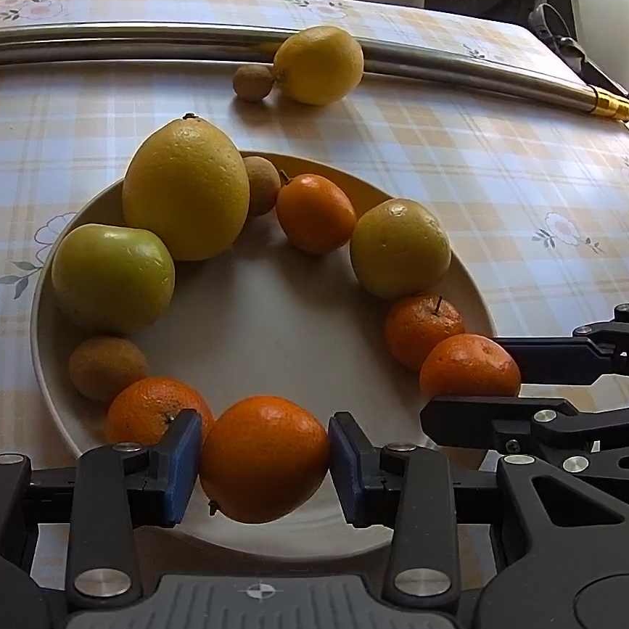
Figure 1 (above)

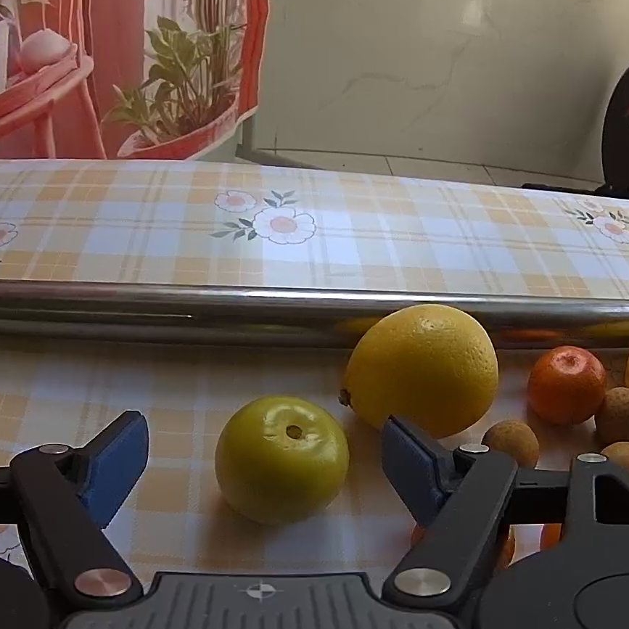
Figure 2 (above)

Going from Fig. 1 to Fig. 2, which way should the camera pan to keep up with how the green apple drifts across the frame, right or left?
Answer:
right
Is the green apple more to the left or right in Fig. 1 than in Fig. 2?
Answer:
left
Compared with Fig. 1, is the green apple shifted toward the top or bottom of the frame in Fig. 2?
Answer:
bottom
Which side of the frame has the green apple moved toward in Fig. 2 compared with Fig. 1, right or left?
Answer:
right
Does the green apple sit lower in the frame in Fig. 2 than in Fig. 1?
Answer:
yes
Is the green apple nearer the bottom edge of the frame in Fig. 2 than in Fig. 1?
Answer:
yes
